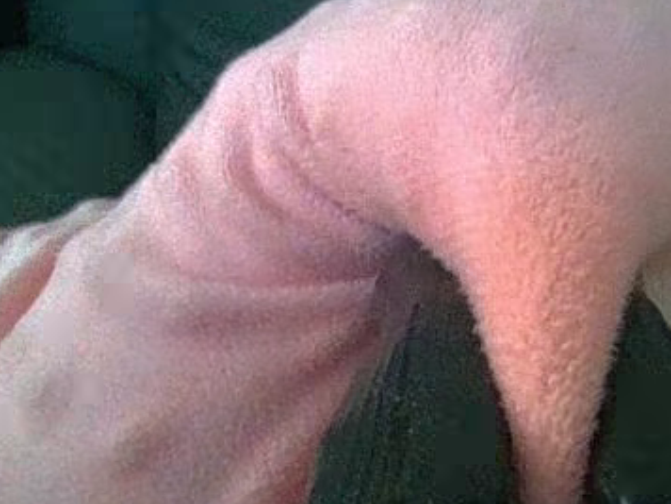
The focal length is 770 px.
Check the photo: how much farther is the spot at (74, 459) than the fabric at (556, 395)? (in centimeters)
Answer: I'd say 4.3 centimetres.
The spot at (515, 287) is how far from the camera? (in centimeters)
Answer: It's 6.6 centimetres away.
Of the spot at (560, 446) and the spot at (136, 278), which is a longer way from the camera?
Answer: I'd go with the spot at (136, 278).
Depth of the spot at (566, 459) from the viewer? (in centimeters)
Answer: About 6.2 centimetres.
